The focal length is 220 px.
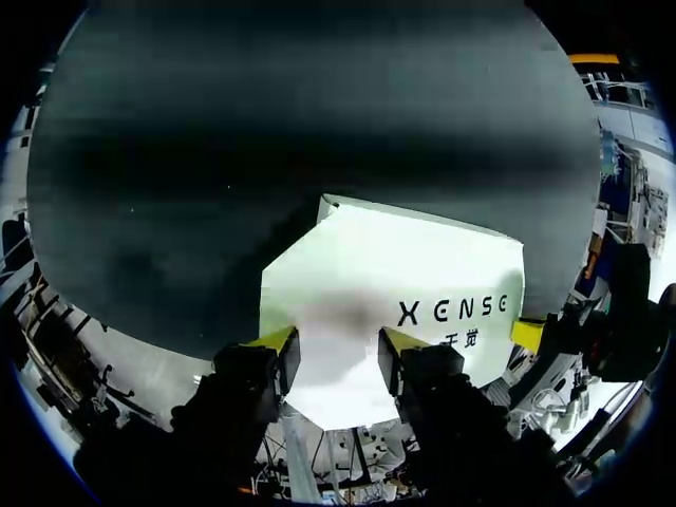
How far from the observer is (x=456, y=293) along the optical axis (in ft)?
0.479

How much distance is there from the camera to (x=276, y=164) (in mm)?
146

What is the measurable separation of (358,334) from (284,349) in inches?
1.88

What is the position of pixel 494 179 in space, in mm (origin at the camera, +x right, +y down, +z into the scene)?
(161, -72, 184)

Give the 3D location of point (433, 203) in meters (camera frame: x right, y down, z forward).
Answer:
(0.081, -0.039, 0.179)

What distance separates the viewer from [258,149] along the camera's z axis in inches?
5.51

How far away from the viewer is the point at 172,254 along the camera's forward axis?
0.150 metres

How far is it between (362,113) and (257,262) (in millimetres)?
141

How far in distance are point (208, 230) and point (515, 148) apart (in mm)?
320

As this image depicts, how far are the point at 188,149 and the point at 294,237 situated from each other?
11.0 cm

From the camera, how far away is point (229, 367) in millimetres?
69

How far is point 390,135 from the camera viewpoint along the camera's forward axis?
154mm

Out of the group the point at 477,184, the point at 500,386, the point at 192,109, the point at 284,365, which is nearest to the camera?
the point at 284,365

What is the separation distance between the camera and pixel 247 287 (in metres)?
0.173

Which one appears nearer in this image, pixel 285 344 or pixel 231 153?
pixel 285 344

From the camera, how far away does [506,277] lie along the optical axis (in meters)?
0.167

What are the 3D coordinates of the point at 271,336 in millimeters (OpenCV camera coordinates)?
(-32, 41, 96)

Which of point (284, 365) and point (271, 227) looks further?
point (271, 227)

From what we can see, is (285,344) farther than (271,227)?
No

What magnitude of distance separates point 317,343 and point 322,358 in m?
0.011

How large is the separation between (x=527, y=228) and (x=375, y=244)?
0.246 metres

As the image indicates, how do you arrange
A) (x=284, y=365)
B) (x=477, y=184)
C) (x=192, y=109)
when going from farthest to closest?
1. (x=477, y=184)
2. (x=192, y=109)
3. (x=284, y=365)

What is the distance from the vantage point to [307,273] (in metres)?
0.111
